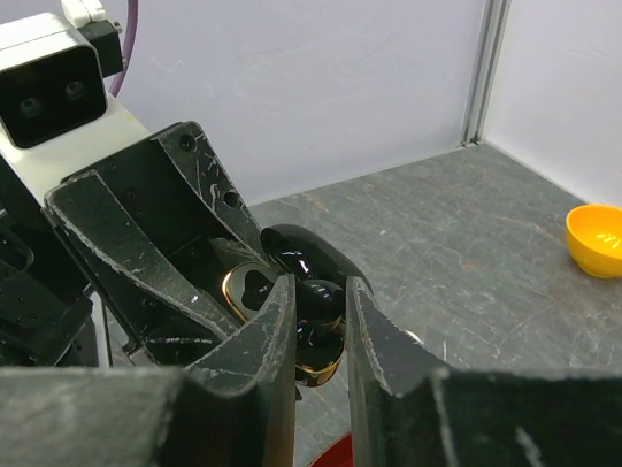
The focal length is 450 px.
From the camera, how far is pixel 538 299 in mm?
533

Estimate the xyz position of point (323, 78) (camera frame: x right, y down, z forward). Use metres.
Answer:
(0.021, -0.251, 0.724)

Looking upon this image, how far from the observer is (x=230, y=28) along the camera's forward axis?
0.624m

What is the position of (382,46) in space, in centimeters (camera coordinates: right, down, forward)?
(11.8, -31.0, 73.3)

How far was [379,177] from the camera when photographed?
0.766m

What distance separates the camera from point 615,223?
0.571 meters

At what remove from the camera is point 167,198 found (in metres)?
0.212

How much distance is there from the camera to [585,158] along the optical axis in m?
0.704

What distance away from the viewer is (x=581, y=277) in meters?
0.560

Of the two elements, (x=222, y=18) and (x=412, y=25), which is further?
(x=412, y=25)

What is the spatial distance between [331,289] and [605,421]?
116mm

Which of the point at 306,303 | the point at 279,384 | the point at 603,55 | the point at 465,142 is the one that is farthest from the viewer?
the point at 465,142

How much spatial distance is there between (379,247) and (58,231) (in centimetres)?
47.2

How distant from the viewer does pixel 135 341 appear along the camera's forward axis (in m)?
0.217

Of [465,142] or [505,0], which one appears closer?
[505,0]

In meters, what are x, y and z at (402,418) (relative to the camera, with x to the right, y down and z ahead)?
(0.009, 0.018, 0.044)

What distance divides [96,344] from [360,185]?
45.1 centimetres

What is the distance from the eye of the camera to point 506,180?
748mm

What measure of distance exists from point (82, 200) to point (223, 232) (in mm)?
58

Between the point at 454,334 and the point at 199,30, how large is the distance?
51.2 centimetres

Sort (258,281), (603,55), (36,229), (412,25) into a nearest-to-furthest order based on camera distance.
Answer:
(258,281) → (36,229) → (603,55) → (412,25)

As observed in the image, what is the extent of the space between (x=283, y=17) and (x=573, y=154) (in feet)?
1.693

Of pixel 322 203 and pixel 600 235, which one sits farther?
pixel 322 203
